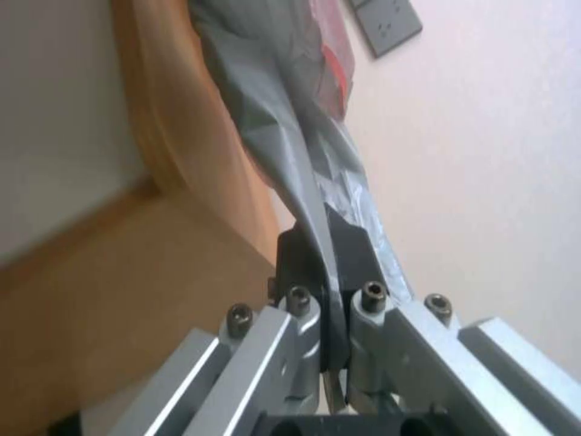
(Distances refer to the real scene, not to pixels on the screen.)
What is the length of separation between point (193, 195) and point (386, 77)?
0.422m

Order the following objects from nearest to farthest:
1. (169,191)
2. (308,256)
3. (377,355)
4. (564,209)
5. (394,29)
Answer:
1. (377,355)
2. (308,256)
3. (169,191)
4. (564,209)
5. (394,29)

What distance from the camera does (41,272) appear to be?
156mm

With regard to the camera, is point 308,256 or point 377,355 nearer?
point 377,355

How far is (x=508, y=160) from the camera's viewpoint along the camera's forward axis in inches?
16.38

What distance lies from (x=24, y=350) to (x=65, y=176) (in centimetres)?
14.7

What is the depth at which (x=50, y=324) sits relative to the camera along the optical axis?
20.4 cm

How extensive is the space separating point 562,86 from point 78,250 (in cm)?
60.2

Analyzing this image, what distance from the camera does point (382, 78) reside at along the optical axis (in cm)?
48.2

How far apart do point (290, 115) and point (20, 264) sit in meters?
0.149

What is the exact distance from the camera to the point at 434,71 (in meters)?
0.466

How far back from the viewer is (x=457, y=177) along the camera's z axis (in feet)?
1.393

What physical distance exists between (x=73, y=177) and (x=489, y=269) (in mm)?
454

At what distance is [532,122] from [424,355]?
1.615ft

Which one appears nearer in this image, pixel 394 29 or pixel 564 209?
pixel 564 209

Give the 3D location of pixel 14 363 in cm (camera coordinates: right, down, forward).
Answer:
(-22.2, 8.8, 23.2)

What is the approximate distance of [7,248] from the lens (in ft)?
0.479

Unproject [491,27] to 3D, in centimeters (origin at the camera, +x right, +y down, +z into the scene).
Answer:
(32.3, -22.9, 46.6)

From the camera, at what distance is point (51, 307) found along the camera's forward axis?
18.6cm

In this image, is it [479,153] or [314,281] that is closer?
[314,281]

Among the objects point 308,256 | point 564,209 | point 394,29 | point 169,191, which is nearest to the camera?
point 308,256

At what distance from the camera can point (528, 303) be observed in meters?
0.372

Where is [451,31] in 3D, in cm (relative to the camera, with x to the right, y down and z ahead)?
(26.3, -22.9, 47.6)
